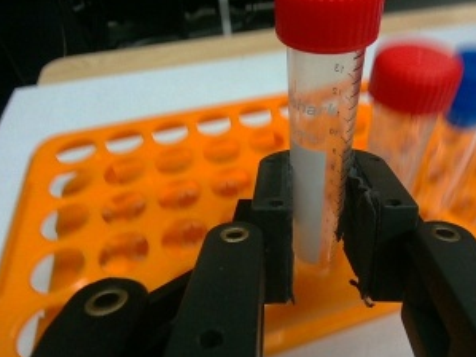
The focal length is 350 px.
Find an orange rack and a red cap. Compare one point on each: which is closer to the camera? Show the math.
Orange rack: pixel (136, 182), depth ≈ 15.5 cm
Red cap: pixel (327, 7), depth ≈ 5.6 cm
Depths: 5.6 < 15.5
Closer: red cap
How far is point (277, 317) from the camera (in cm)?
11.1
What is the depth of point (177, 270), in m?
0.124
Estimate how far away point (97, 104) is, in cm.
27.6
